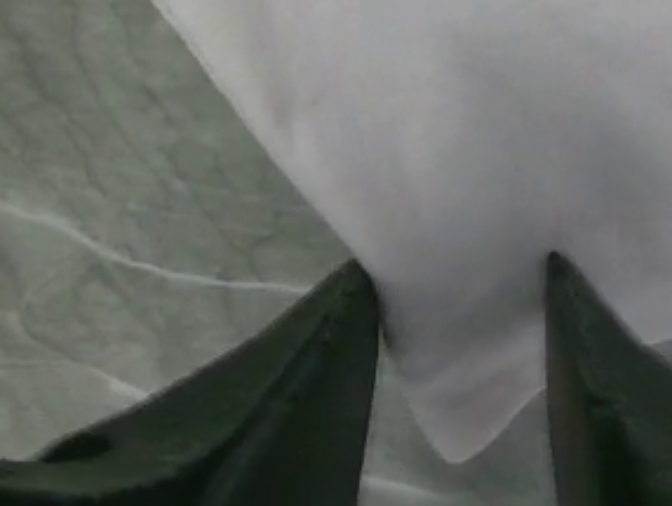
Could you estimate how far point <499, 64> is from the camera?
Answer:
12.5 centimetres
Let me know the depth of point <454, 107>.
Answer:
13.0 centimetres
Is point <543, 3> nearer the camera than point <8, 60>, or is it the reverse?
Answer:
Point <543, 3>
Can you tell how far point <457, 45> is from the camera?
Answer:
12.4 centimetres
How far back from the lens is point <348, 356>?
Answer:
11.5 centimetres
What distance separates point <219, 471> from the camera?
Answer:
7.2 centimetres
